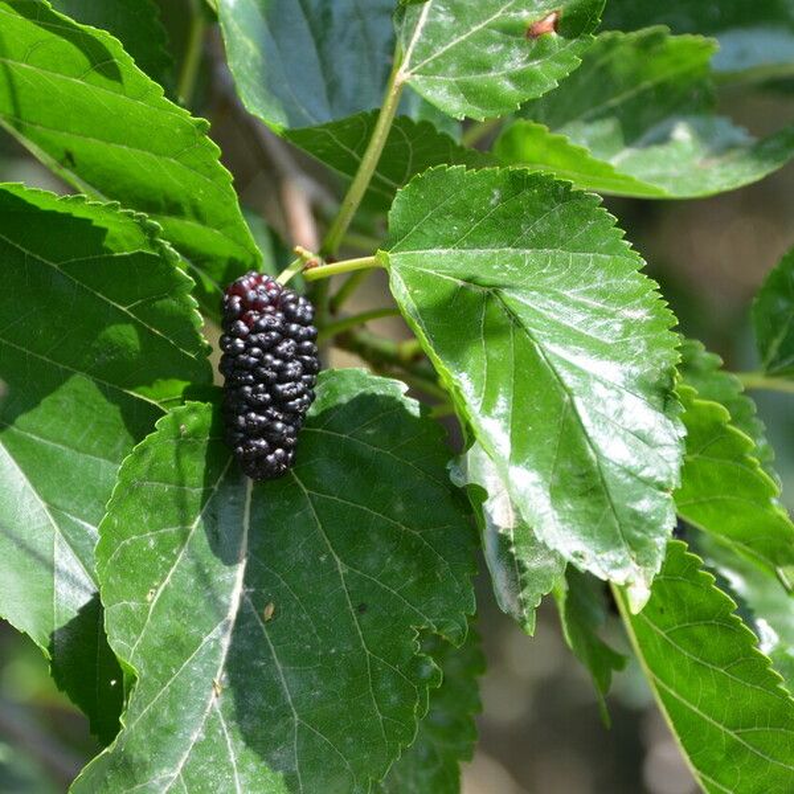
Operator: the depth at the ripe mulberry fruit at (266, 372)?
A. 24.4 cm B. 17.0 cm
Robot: A
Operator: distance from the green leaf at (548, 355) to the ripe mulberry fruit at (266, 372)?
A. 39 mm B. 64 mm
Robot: A
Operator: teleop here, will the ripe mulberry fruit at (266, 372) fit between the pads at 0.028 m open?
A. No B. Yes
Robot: B
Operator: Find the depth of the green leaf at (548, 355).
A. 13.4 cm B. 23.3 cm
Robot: B
